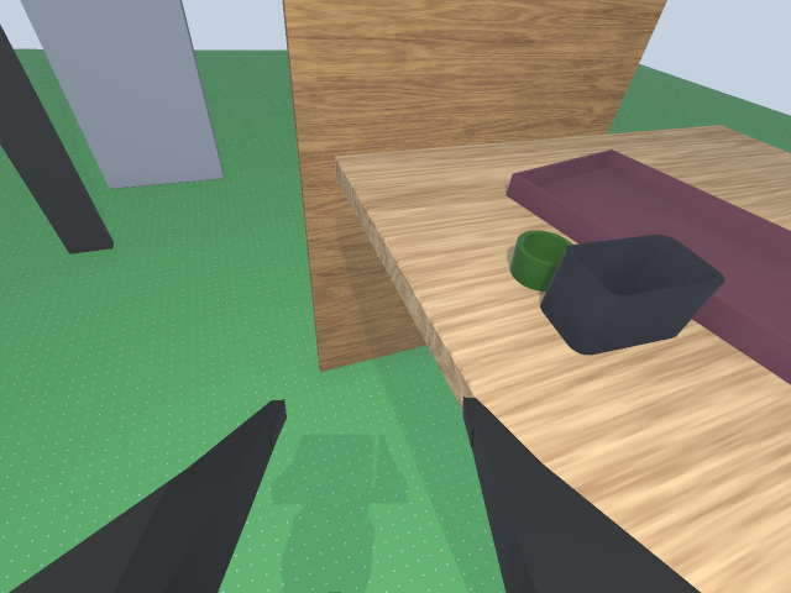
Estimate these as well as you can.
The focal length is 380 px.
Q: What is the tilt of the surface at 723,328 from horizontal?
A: 90 degrees
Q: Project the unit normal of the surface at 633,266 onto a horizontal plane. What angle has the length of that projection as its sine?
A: 90 degrees
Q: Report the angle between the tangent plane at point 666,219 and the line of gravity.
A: 90 degrees
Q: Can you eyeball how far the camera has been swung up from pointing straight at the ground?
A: 47 degrees
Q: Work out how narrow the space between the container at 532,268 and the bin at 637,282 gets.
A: 0.2 inches
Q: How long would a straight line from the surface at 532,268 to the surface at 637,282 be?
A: 3.7 inches
